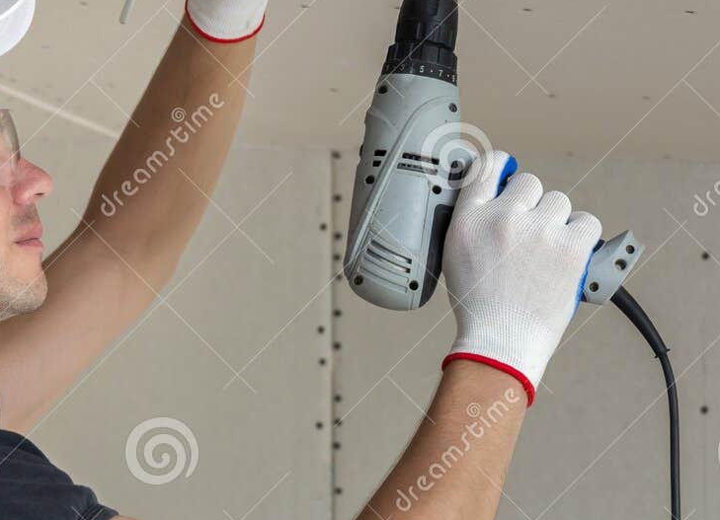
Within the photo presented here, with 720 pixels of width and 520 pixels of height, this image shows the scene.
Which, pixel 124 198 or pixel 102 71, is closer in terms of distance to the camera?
pixel 124 198

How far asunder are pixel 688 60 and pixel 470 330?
532 mm

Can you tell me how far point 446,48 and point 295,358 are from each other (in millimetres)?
1077

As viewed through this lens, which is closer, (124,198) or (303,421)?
(124,198)

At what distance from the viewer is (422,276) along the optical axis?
1167 millimetres

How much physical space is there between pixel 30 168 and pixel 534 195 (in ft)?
1.47

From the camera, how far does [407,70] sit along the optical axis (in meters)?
1.15

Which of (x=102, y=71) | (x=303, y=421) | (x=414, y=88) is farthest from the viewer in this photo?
(x=303, y=421)

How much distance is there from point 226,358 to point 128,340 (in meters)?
0.16

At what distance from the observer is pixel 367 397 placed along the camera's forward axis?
216cm

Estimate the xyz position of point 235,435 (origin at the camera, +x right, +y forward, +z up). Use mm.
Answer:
(-192, 2176, -271)

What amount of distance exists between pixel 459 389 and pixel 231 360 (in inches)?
45.3

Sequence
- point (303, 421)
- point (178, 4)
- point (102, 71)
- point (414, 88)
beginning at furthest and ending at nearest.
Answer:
point (303, 421), point (102, 71), point (178, 4), point (414, 88)

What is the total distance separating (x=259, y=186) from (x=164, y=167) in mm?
767

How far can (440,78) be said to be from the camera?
3.79 feet

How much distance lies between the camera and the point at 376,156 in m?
1.15

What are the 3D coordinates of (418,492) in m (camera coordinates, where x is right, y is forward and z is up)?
(0.04, 0.98, -0.16)

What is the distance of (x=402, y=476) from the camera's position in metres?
1.00

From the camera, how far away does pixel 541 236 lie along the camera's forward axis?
1125 millimetres

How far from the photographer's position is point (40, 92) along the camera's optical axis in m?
1.91

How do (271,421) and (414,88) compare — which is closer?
(414,88)

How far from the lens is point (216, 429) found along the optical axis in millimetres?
2181

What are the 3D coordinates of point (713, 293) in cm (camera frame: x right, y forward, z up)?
(50, 203, -5)
